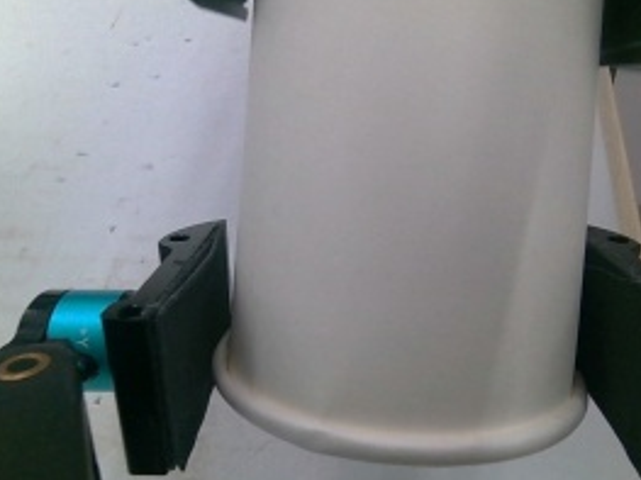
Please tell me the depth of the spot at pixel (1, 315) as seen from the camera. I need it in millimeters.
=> 202 mm
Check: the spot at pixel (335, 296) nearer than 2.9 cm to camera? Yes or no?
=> no
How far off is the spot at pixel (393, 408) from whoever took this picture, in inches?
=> 2.7 in
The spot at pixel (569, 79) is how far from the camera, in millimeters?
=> 68 mm
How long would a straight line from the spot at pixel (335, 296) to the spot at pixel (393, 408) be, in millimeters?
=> 17 mm
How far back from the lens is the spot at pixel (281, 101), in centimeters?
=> 7.1 cm
